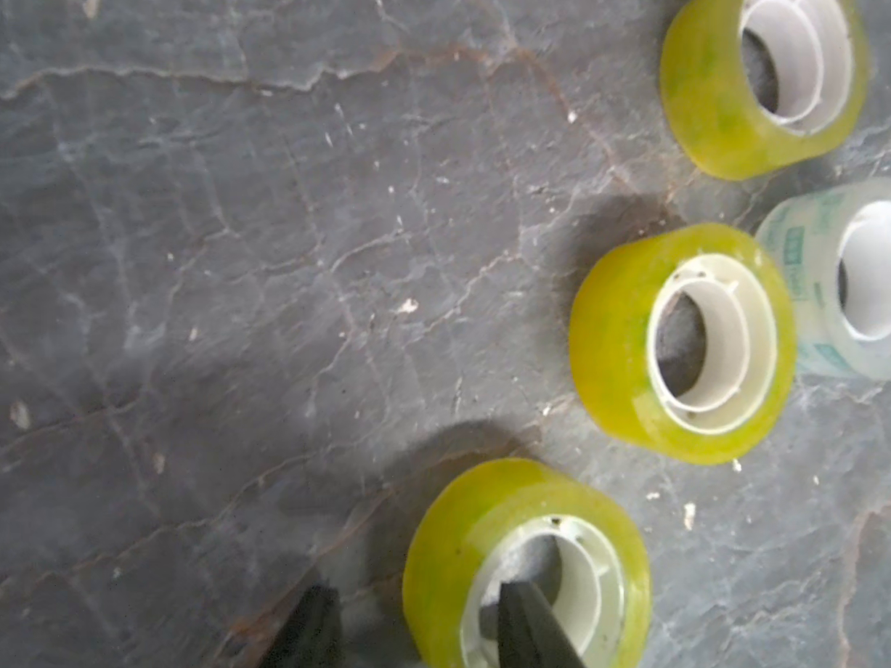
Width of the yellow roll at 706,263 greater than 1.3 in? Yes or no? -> yes
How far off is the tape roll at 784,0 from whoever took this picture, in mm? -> about 114 mm
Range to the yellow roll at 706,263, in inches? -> about 4.2 in
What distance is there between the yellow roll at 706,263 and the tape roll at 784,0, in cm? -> about 6.5 cm
